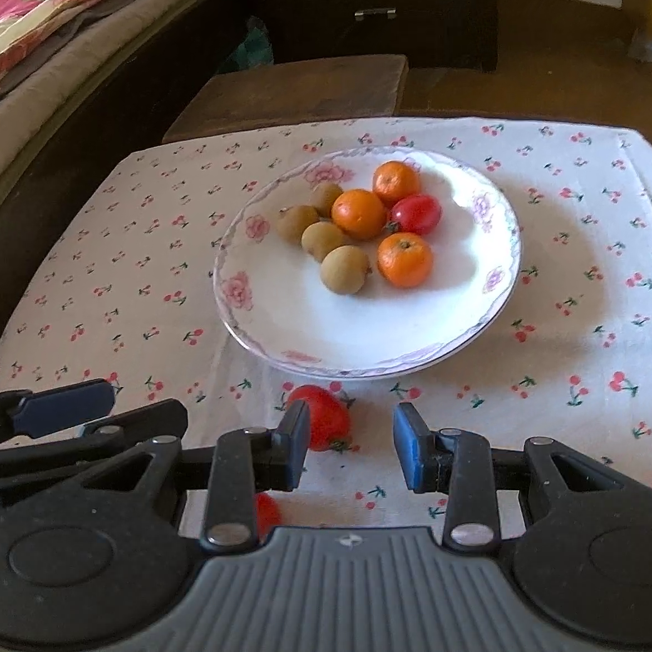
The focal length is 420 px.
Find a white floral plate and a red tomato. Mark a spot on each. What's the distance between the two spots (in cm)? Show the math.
White floral plate: pixel (291, 330), depth ~ 24.2 cm
Red tomato: pixel (417, 214), depth ~ 25.0 cm
Offset in the image plane ~ 10.5 cm
Depth offset = 25.0 - 24.2 = 0.8 cm
Straight-line distance = sqrt(offset in the image plane**2 + depth offset**2) = sqrt(10.5**2 + 0.8**2) = 10.5 cm
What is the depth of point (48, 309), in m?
0.303
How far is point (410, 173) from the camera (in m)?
0.264
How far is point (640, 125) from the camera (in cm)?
68.1
